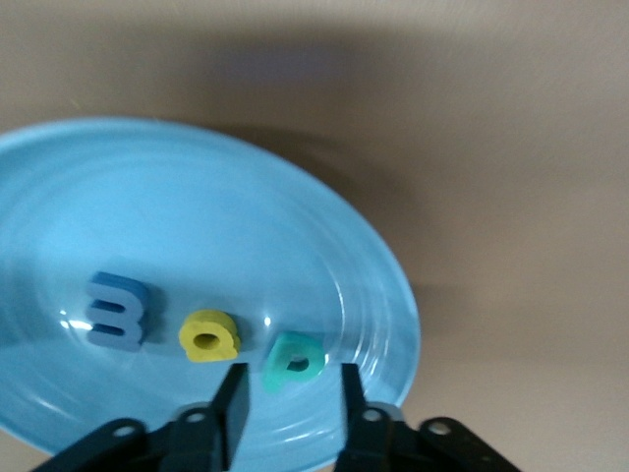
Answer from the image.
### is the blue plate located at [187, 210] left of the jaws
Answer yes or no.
yes

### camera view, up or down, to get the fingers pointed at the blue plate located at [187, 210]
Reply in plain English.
Head up to aim at the blue plate located at [187, 210].

